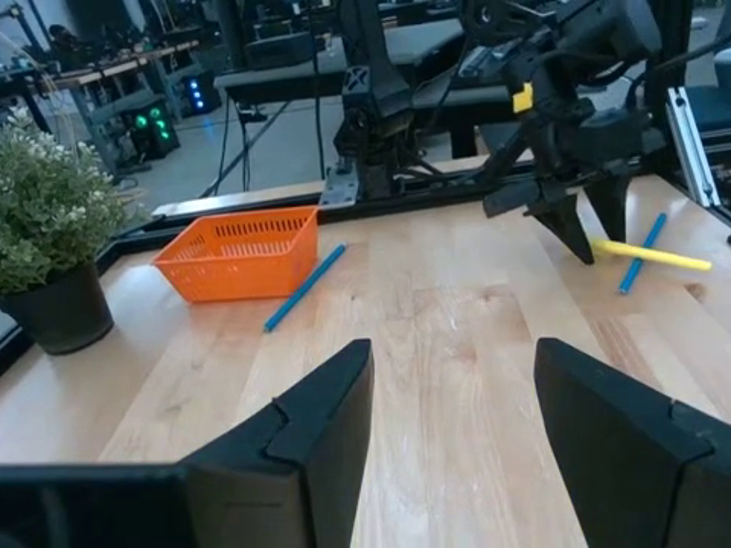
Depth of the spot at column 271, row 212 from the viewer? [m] roughly 0.593 meters
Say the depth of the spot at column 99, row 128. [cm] roughly 417.7 centimeters
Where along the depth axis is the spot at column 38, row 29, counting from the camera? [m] roughly 3.883 meters
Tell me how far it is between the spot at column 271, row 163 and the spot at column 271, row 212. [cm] roughly 291.2 centimeters
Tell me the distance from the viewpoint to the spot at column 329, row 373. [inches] roughly 3.4 inches
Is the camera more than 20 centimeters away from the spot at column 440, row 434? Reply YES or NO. YES
